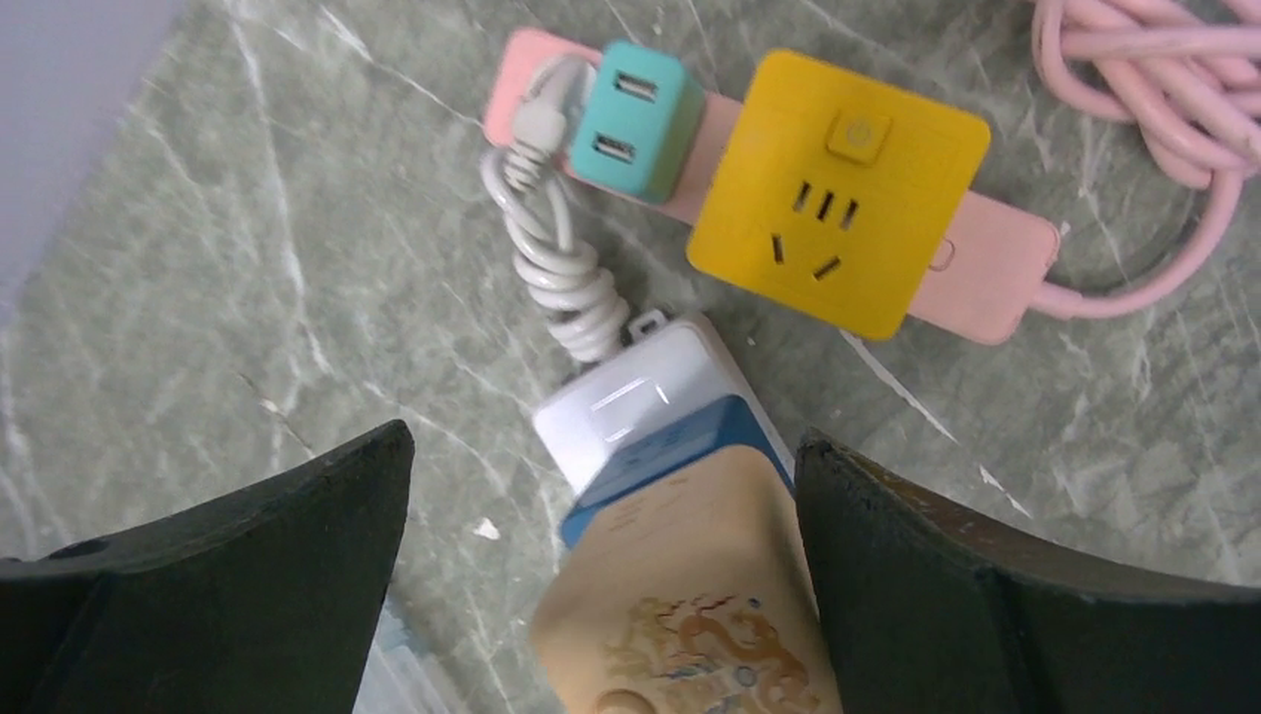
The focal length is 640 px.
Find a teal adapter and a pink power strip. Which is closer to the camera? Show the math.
Teal adapter: pixel (646, 103), depth ~ 18.2 cm
Pink power strip: pixel (1000, 244), depth ~ 20.7 cm
Depths: 18.2 < 20.7
Answer: teal adapter
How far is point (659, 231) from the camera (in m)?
0.260
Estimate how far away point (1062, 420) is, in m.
0.238
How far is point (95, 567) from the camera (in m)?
0.065
